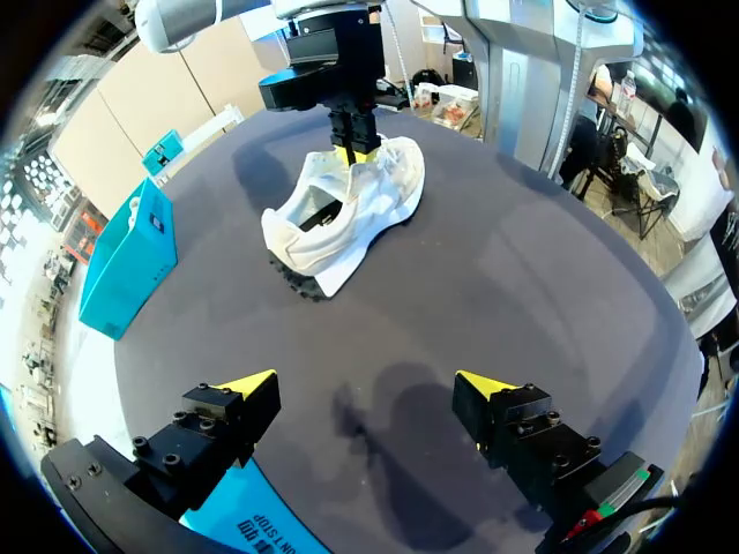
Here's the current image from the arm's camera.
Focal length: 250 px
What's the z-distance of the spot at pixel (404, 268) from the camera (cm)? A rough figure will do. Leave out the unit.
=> 30
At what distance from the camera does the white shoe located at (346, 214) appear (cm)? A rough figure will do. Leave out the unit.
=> 25
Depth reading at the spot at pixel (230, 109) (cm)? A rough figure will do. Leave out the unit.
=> 125
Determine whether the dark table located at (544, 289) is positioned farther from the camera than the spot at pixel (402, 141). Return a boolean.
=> False
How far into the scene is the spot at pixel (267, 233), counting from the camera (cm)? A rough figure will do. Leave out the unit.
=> 23
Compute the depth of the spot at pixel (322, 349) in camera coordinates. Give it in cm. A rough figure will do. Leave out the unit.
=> 27
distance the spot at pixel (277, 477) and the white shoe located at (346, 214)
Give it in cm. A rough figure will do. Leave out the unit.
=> 31
